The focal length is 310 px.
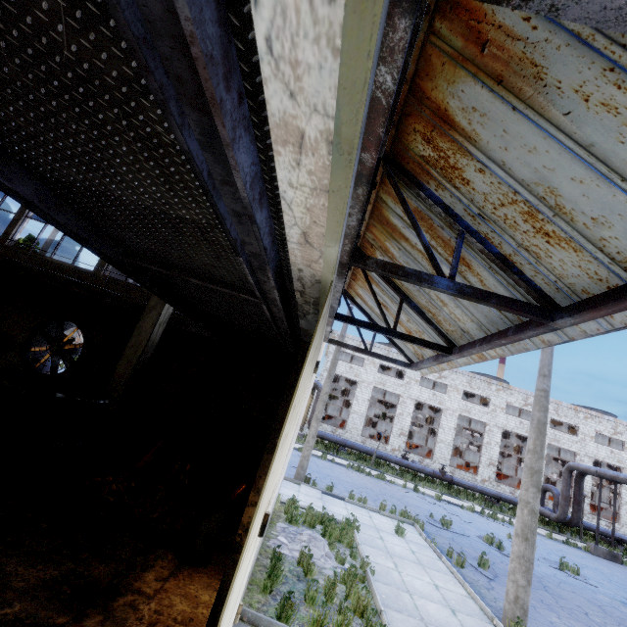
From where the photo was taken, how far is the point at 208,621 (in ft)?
12.7

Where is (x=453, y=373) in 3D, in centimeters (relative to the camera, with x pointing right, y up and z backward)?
(1476, -637, -3316)

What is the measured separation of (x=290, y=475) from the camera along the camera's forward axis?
47.9ft

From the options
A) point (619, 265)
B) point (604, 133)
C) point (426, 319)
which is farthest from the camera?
point (426, 319)

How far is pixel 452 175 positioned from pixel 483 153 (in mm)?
269

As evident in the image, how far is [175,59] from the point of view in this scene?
954mm

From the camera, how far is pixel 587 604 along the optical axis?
10.7 meters

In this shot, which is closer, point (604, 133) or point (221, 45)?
point (221, 45)

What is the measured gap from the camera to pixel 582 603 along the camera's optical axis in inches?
419

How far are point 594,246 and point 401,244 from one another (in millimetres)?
1532

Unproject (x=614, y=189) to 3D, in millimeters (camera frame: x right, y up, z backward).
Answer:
(1303, 536, -1355)

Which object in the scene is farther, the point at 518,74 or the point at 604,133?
the point at 518,74

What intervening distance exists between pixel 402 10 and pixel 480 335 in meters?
2.70

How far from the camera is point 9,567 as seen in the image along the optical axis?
3918 millimetres

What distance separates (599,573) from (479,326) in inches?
877

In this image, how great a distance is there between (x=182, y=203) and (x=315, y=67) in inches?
59.2

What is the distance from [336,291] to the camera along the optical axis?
8.67 feet

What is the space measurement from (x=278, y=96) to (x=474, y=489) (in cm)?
3254

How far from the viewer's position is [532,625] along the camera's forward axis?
7922 millimetres

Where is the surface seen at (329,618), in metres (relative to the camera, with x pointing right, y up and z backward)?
(0.29, -5.48, -5.62)

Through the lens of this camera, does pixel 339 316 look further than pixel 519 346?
Yes

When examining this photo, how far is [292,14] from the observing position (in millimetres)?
738

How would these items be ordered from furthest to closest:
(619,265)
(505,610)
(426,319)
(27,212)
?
(27,212) > (505,610) > (426,319) > (619,265)
